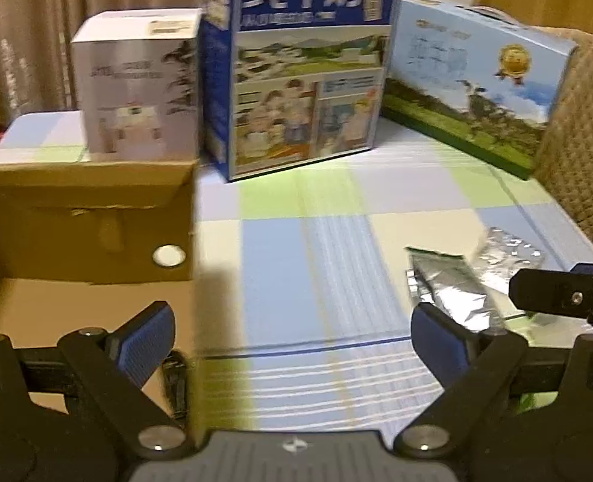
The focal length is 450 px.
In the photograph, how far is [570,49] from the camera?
490 millimetres

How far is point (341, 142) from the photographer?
59.2 centimetres

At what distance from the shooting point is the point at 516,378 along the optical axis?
0.267 ft

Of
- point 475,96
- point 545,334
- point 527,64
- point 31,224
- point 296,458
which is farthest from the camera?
point 475,96

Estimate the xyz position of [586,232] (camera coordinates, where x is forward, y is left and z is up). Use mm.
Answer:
(955, -723, 5)

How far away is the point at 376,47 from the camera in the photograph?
1.702 ft

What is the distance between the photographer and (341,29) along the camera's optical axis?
47.6cm

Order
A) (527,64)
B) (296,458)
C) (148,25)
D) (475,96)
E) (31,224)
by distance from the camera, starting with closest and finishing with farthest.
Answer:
(296,458)
(31,224)
(148,25)
(527,64)
(475,96)

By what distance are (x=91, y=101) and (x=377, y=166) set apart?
0.38 metres

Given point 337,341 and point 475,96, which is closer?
point 337,341

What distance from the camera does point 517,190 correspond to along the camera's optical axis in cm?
58.8

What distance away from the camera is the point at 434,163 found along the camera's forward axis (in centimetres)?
62.3

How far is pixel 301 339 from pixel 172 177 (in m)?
0.17

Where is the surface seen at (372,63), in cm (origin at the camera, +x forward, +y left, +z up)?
(53.1, -9.6, 22.3)

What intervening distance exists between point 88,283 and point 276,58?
12.03 inches

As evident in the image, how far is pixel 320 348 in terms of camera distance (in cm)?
37.5

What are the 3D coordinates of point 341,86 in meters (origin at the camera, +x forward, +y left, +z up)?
(0.532, -0.057, 0.190)

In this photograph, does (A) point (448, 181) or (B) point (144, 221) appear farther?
(A) point (448, 181)

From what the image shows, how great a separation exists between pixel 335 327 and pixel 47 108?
152.5 centimetres

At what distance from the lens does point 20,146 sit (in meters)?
0.55

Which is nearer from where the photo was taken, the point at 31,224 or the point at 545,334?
the point at 31,224

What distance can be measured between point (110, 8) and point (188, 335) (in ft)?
4.31

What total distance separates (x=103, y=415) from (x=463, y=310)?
350mm
